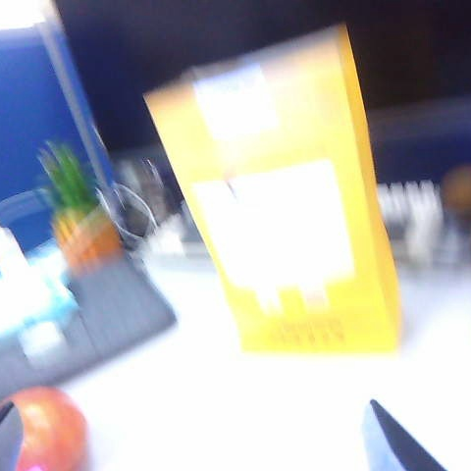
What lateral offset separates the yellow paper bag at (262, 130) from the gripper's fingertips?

24mm to the right

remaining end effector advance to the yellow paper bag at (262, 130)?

250mm

